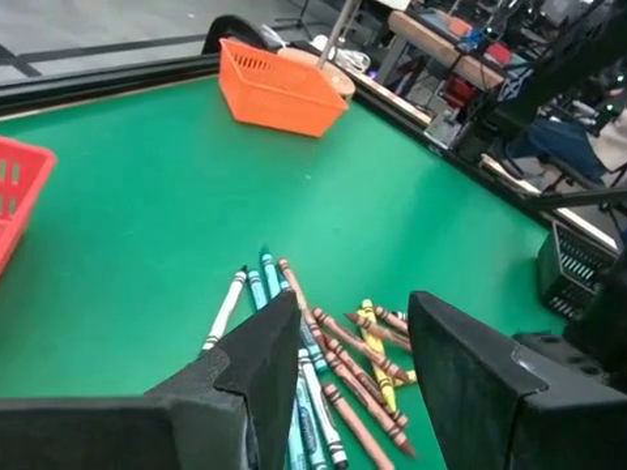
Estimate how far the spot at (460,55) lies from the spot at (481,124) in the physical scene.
That's roughly 133.3 cm.
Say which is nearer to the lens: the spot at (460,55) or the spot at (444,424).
The spot at (444,424) is closest.
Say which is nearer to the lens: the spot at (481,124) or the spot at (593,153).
The spot at (481,124) is closer to the camera.
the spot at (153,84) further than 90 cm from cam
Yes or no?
No
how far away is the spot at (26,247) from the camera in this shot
About 26.8 cm from the camera.
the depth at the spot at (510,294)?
Maybe 50.1 cm.
